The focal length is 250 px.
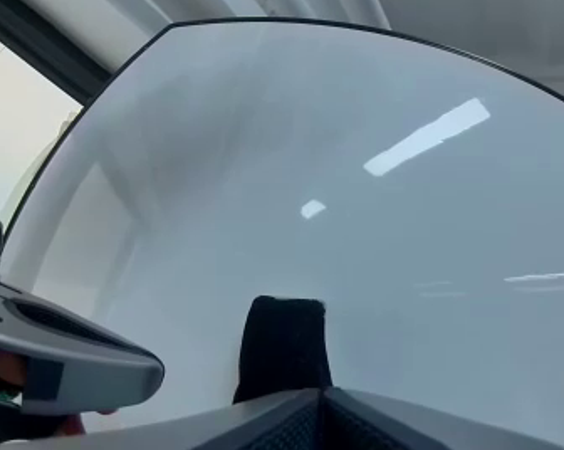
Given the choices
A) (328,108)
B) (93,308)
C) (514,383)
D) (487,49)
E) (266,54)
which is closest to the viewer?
(514,383)

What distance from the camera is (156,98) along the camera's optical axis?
373mm

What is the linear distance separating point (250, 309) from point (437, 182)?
22.9 cm

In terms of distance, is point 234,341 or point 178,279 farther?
point 178,279

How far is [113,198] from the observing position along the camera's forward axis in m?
0.294

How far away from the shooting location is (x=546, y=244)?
19.1cm

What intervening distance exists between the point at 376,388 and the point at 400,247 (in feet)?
0.413

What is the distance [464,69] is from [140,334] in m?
0.581

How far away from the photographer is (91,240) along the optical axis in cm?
27.3

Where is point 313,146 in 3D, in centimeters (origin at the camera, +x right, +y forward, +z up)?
(3.3, 28.0, 8.8)

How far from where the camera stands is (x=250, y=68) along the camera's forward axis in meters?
0.370

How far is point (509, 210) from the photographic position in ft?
0.706

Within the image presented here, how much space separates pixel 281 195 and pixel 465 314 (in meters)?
0.209

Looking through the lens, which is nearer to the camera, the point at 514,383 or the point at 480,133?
the point at 514,383

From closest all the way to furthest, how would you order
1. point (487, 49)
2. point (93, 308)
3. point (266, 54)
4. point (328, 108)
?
point (93, 308) < point (328, 108) < point (266, 54) < point (487, 49)

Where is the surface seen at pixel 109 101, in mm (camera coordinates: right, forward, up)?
(-305, 401, 221)

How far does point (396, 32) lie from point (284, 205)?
0.423 meters

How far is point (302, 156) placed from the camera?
27.6 centimetres

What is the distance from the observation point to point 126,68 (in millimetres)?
452

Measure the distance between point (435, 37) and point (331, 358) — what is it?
5.930 feet

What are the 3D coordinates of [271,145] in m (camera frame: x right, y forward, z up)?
(-0.013, 0.289, 0.091)

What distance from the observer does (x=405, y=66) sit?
0.341 m

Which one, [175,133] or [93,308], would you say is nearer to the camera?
[93,308]
